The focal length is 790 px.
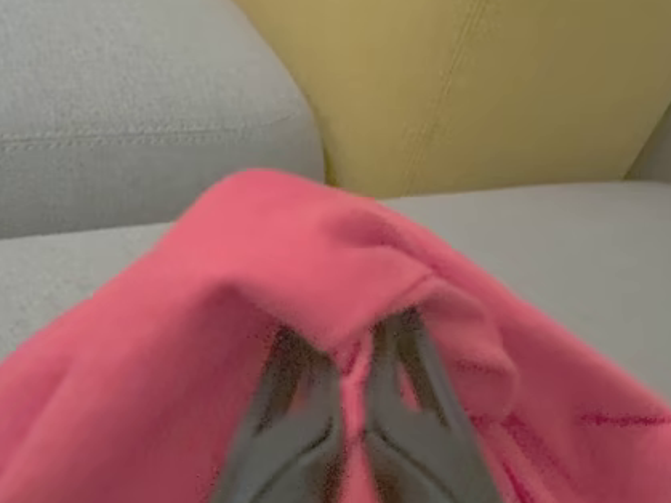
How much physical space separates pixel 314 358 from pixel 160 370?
20 mm

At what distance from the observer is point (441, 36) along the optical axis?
1.879 feet

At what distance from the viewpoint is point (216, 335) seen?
95mm

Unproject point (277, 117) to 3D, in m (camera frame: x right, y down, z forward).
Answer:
(-0.045, -0.104, 0.610)

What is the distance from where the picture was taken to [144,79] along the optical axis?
553mm

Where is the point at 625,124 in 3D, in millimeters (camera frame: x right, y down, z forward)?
(261, -115, 698)

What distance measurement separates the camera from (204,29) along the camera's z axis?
63.4 cm

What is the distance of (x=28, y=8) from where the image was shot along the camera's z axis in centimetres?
55.8

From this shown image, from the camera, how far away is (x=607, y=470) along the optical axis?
0.13 meters

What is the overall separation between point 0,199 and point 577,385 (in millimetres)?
438

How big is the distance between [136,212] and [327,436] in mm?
480

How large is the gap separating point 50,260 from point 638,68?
0.50 metres

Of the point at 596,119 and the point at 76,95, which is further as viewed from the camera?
the point at 596,119

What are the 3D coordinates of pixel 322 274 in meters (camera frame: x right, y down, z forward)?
(-0.001, 0.003, 0.091)

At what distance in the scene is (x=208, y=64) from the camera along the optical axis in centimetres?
59.5

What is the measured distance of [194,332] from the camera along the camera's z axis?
0.10m

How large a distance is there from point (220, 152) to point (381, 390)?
1.638ft

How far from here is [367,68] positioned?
632 millimetres

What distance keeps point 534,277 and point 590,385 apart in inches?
12.67
